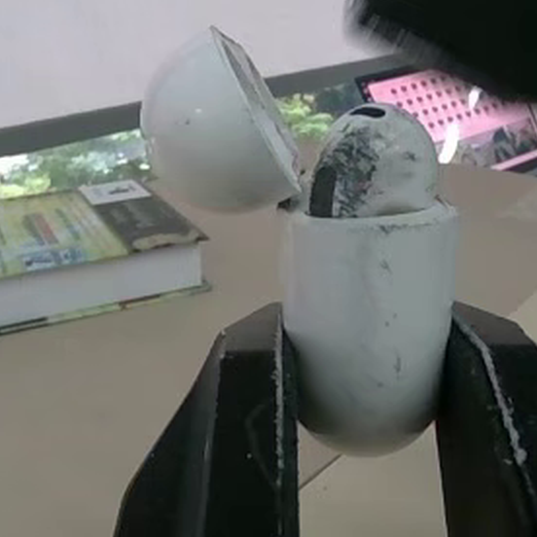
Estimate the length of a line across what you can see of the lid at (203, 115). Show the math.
Physical size: about 1.9 cm
Edge pixels: (174, 55), (250, 208)
Apparent size = sqrt((250 - 174)^2 + (208 - 55)^2) = 171 px
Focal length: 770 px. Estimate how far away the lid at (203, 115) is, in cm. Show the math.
Depth = focal length * physical size / apparent size = 770 * 1.9 / 171 = 8.6 cm
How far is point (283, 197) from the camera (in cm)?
8.5
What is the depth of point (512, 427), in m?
0.067
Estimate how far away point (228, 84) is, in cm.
8.1
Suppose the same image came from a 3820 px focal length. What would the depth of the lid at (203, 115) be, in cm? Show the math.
Depth = focal length * physical size / apparent size = 3820 * 1.9 / 171 = 42.4 cm
